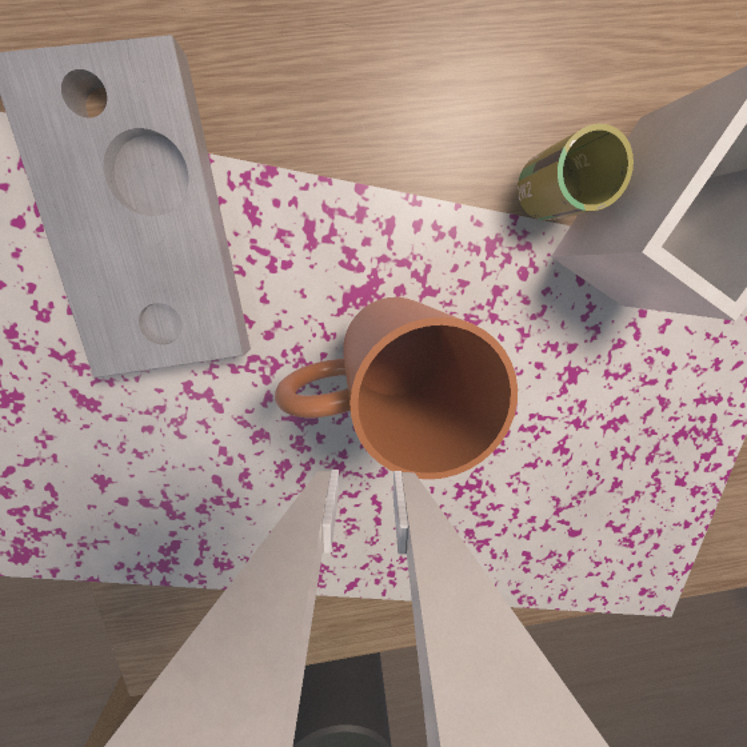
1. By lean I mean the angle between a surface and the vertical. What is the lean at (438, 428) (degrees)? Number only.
0
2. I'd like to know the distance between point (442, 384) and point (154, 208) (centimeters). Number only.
19
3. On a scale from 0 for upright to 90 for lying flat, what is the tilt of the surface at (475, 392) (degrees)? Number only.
0
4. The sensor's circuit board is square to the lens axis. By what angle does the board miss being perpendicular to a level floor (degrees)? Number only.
74
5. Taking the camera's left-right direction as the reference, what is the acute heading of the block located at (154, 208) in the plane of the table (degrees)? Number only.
82
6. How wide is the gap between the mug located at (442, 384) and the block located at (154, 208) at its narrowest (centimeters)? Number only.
3
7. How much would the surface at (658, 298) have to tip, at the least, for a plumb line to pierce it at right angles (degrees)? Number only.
90
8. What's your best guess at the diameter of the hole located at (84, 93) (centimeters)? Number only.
2
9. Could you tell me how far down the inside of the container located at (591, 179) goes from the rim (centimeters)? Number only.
4
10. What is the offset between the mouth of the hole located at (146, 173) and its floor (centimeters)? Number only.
1
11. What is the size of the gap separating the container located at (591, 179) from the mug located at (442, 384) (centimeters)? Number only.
8
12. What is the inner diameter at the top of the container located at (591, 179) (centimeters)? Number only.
3
